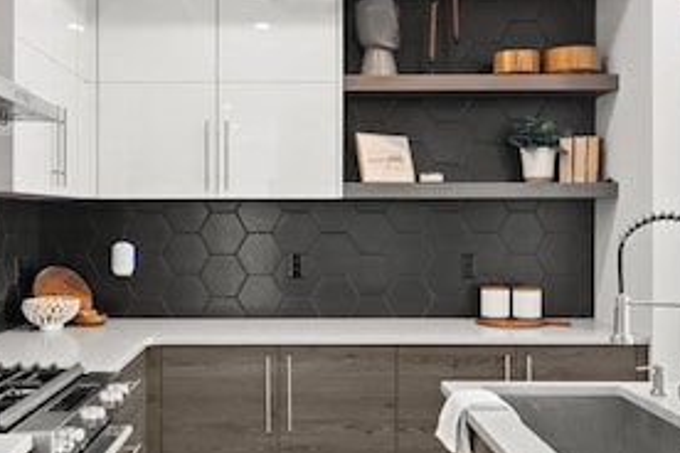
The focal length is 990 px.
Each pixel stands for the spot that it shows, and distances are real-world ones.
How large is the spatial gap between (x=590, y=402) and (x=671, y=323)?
1.55 metres

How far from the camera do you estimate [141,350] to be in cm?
358

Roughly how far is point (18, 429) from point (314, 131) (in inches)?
89.8

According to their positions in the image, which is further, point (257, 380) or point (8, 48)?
point (257, 380)

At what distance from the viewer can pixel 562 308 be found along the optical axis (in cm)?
456

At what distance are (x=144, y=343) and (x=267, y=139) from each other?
1.04 m

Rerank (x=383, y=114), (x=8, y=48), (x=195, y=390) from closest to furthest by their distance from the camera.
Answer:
(x=8, y=48)
(x=195, y=390)
(x=383, y=114)

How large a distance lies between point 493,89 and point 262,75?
995 millimetres

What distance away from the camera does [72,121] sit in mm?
3715

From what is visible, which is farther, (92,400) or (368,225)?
(368,225)

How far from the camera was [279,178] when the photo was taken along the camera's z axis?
13.5ft

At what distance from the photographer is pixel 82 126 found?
3.87 m

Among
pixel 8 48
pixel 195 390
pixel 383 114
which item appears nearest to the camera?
pixel 8 48

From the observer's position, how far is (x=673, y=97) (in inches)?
153

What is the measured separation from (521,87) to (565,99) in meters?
0.39

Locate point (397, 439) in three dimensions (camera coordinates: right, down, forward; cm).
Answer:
(22, 82, 383)

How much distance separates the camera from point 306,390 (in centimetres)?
380

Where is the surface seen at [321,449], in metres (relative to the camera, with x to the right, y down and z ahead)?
(-0.07, 0.86, 3.82)

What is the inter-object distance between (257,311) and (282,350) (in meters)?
0.70

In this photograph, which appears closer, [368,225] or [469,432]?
[469,432]

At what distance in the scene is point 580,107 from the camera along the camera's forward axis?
179 inches

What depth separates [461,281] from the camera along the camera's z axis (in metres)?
4.54

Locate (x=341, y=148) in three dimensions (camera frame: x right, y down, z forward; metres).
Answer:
(0.00, -0.32, 4.14)
